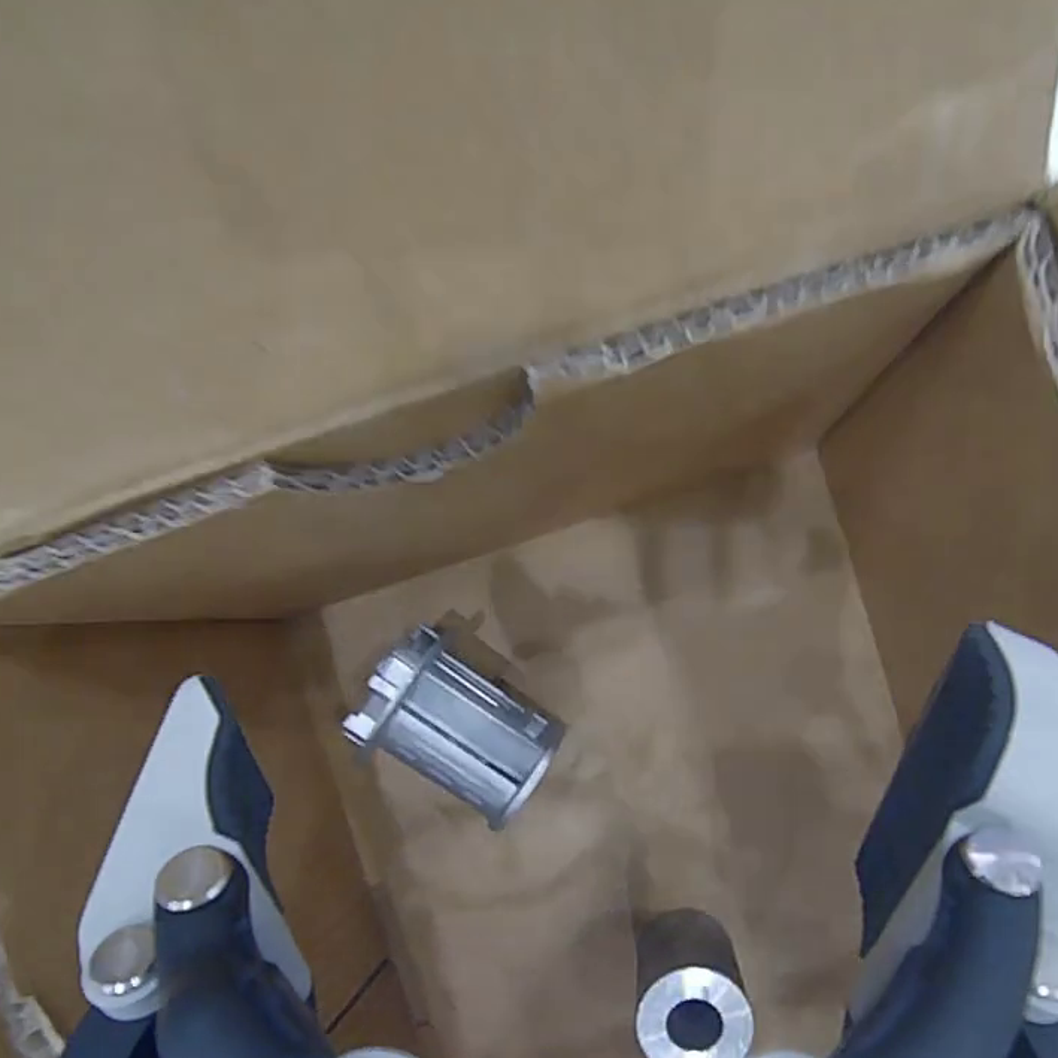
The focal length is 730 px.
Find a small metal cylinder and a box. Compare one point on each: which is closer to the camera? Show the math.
Small metal cylinder: at (690, 1000), depth ≈ 23.3 cm
Box: at (285, 76), depth ≈ 8.4 cm
Comparison: 8.4 < 23.3
Answer: box
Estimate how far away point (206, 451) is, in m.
0.128
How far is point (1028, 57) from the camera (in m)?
0.098
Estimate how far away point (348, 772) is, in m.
0.284
